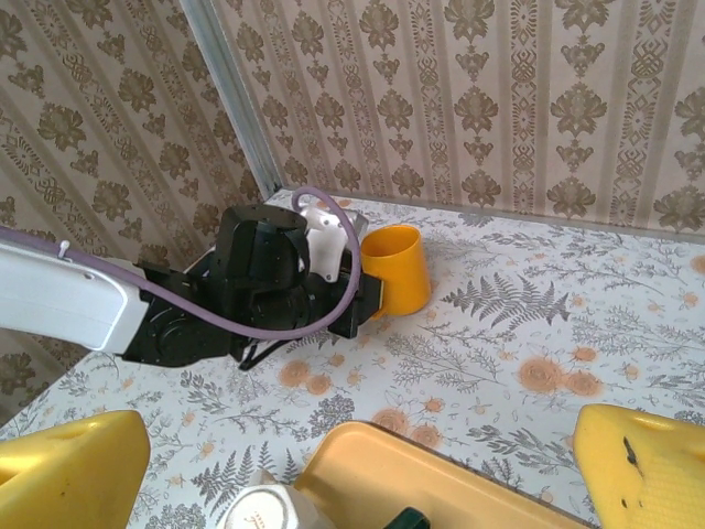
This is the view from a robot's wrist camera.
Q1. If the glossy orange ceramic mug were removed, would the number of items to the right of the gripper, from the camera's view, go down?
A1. yes

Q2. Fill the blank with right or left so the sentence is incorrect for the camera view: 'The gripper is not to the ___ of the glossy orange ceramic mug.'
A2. left

